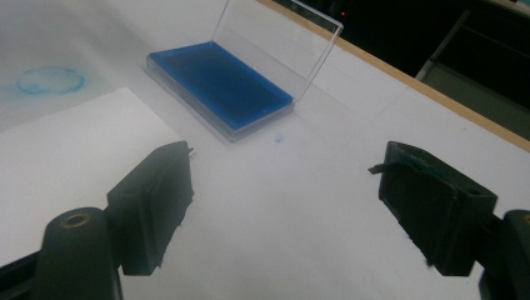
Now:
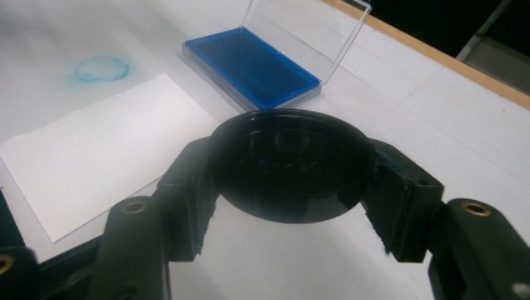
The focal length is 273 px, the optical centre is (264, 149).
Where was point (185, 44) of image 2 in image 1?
[150, 56]
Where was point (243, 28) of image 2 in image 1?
[212, 42]
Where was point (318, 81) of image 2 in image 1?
[291, 99]
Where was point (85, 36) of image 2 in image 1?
[33, 44]
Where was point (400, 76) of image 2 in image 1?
[370, 95]
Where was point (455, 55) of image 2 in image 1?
[414, 77]
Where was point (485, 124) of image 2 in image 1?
[450, 142]
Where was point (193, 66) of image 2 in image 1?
[158, 80]
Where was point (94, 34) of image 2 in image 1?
[44, 42]
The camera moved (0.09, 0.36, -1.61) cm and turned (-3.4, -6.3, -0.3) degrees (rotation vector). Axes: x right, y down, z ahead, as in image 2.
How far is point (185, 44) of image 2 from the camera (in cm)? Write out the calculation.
Same point in image 1: (150, 56)
Lens distortion: small
Corrected for the turn = (150, 56) rotated by (3.4, 6.3, 0.3) degrees = (182, 41)
Shift in x = 182 - 185 = -3 px, too small to triangulate
Depth ≈ 29.6 cm
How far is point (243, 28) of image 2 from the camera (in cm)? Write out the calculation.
Same point in image 1: (212, 42)
Lens distortion: small
Corrected for the turn = (212, 42) rotated by (3.4, 6.3, 0.3) degrees = (242, 24)
Shift in y = 24 - 28 = -4 px, too small to triangulate
Depth ≈ 34.2 cm
